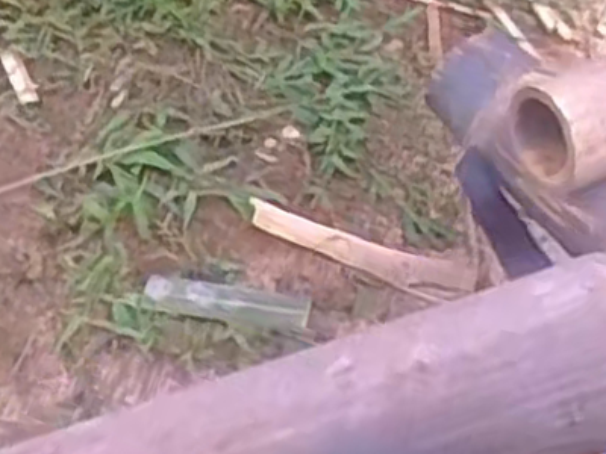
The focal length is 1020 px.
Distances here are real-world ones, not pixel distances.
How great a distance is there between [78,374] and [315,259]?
226 millimetres

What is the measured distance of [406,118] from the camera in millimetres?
1060

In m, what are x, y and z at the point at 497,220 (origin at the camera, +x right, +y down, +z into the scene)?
(0.162, -0.006, 0.840)

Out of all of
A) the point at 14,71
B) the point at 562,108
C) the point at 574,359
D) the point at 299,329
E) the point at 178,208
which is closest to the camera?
the point at 574,359

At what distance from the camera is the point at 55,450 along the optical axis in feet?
1.42

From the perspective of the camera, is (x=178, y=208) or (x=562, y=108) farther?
(x=178, y=208)

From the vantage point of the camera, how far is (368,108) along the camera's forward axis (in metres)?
1.05

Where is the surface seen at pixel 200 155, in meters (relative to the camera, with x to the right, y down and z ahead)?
(-0.097, -0.069, 0.996)

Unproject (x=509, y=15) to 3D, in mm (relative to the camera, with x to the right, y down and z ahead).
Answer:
(243, -249, 1189)

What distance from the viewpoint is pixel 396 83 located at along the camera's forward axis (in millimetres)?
1081

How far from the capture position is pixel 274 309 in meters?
0.87

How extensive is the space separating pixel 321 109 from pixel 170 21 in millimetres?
207

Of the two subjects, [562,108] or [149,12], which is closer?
[562,108]

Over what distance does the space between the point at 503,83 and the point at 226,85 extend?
31.9cm

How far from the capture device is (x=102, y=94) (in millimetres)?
1057

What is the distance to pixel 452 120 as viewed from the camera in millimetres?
917

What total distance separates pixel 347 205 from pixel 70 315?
0.27 metres

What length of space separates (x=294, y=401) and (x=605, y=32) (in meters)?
0.92

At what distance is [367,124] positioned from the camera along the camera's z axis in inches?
40.97

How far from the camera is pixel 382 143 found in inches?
40.62

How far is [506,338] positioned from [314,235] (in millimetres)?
528

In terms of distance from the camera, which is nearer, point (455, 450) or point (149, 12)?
point (455, 450)

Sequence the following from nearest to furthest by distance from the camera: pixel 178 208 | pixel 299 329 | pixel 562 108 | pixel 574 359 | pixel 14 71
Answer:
pixel 574 359 < pixel 562 108 < pixel 299 329 < pixel 178 208 < pixel 14 71
